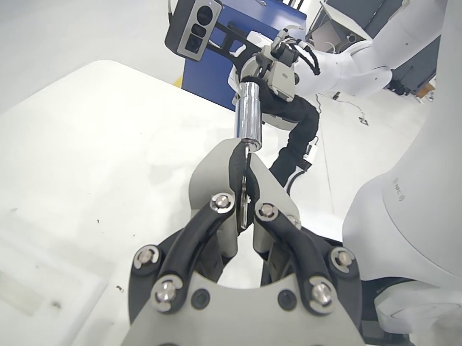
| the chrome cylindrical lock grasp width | 0.7in |
